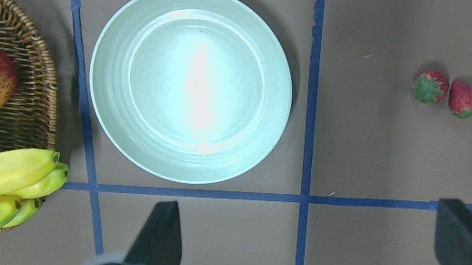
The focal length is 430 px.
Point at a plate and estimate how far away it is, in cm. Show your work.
Location: (191, 78)
Edges: (90, 84), (291, 84)
Size in pixels = 291 - 90 = 201 px
Physical size: about 19.5 cm
Distance from the camera = focal length * physical size / size in pixels = 430 * 19.5 / 201 = 41.7 cm
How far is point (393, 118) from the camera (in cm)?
43.9
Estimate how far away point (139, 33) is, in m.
0.408
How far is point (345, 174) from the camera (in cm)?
46.0
